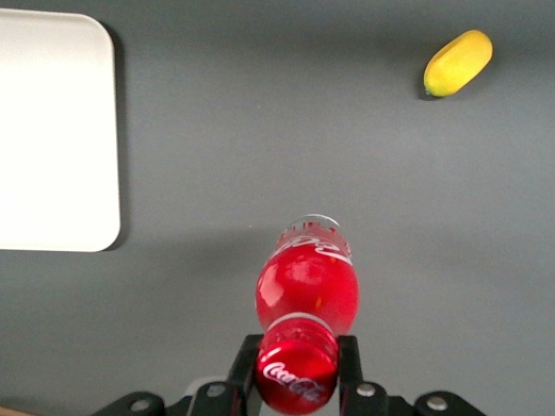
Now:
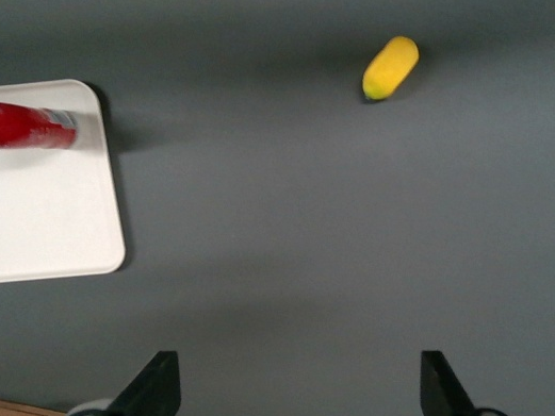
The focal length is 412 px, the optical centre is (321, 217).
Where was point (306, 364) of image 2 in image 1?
hidden
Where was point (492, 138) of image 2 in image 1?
[547, 157]
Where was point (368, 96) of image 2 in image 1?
[429, 91]
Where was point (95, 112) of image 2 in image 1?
[107, 58]
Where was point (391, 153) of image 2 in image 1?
[439, 158]
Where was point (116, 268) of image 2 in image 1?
[107, 247]
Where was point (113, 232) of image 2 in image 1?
[108, 204]
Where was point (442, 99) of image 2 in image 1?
[503, 107]
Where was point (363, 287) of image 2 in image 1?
[386, 301]
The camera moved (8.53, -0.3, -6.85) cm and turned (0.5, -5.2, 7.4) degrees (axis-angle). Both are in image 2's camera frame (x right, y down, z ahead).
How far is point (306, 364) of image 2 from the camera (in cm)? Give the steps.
In image 1: hidden, so can't triangulate
Depth by eye ≈ 61.3 cm
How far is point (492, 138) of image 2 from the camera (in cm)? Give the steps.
In image 1: (547, 157)
Lens distortion: small
Without the rotation = (547, 157) rotated by (-0.5, 5.2, -7.4) degrees = (588, 125)
Parallax in x = 588 - 492 = 96 px
Pixels from centre = 588 - 321 = 267 px
Depth = (focal length * move right - pixels from centre * move ahead) / parallax = (412 * 8.53 - 267 * (-6.85)) / 96 = (3514.36 - (-1828.95)) / 96 = 5343.31 / 96 = 55.7 cm
